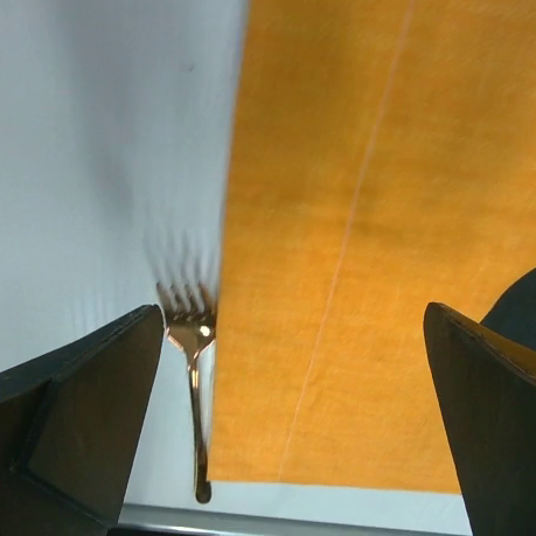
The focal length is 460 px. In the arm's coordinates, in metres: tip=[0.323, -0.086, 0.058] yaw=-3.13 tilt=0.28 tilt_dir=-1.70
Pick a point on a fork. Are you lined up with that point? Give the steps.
Fork: at (190, 313)
Spot straight below the gripper: (288, 249)
Error right in the image ~ -0.044 m
Error up in the image ~ -0.035 m
Image right, in the arm's axes = (cos(yaw), sin(yaw)) = (cos(-3.13), sin(-3.13)) = (-1.000, -0.012)
Image up, in the arm's axes = (-sin(yaw), cos(yaw)) = (0.012, -1.000)
Move = error right * image right + error up * image up = -0.044 * (-1.000, -0.012) + (-0.035) * (0.012, -1.000) = (0.044, 0.036) m
Target = tip + move = (0.323, -0.086) + (0.044, 0.036) = (0.367, -0.050) m
Distance to move = sqrt(0.044**2 + 0.036**2) = 0.057 m
Lined up (within 0.02 m)? 0.057 >= 0.02, so no
